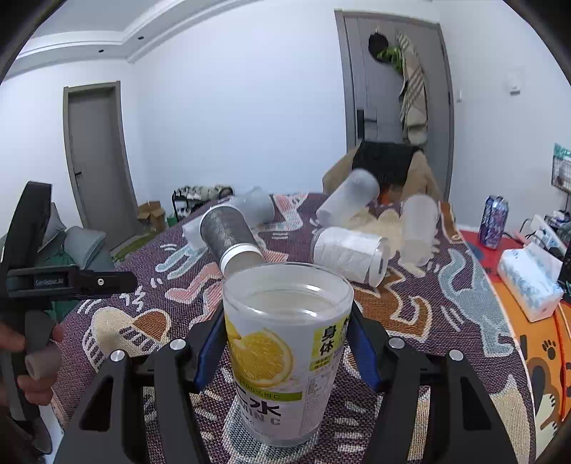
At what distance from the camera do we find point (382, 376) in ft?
0.197

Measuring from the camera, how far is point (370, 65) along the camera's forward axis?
1.139 meters

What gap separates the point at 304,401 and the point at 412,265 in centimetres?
30.4

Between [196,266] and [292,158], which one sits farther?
[292,158]

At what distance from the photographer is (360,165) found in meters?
0.931

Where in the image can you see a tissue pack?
[528, 281]

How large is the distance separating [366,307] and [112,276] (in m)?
0.269

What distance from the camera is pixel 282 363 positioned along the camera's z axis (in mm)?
79

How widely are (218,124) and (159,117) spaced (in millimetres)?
784

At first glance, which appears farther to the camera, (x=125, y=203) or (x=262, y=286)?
(x=125, y=203)

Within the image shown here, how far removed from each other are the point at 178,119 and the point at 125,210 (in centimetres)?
132.0

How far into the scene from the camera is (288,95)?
1451 mm

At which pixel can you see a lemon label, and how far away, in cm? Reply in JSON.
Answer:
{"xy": [285, 353], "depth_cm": 7.8}

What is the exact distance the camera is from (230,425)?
5.29 inches

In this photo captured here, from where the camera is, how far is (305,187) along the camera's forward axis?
1.788 metres

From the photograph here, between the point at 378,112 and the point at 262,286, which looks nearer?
the point at 262,286

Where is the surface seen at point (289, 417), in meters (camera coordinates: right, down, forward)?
(0.002, 0.092, 0.090)

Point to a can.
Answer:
[494, 221]

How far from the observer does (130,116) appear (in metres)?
1.806

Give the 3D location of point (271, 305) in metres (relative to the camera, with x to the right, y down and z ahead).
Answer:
(-0.005, 0.024, 0.085)
